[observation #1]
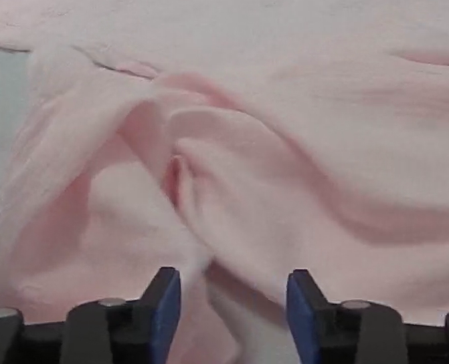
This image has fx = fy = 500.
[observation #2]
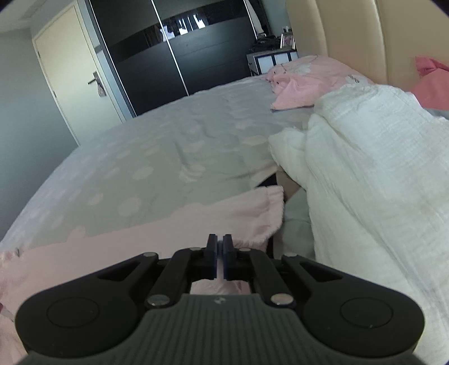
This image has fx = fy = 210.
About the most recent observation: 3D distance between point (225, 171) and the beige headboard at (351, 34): 82.2 cm
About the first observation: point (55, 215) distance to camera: 19.2 cm
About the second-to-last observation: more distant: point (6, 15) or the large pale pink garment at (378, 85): Point (6, 15)
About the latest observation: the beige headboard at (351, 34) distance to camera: 57.5 cm
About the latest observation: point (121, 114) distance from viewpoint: 223.3 cm
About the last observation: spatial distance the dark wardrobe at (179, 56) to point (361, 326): 244.0 cm
